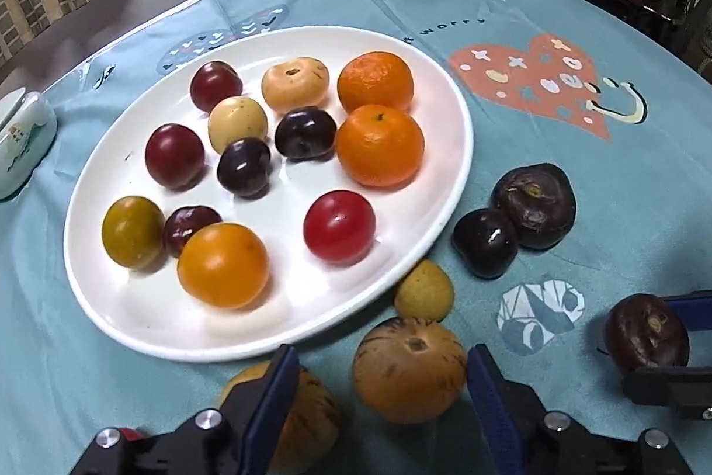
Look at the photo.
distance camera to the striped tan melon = 11 centimetres
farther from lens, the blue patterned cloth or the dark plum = the blue patterned cloth
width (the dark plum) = 3 centimetres
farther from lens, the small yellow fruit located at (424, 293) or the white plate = the white plate
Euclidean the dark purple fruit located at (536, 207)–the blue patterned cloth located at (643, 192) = 10 centimetres
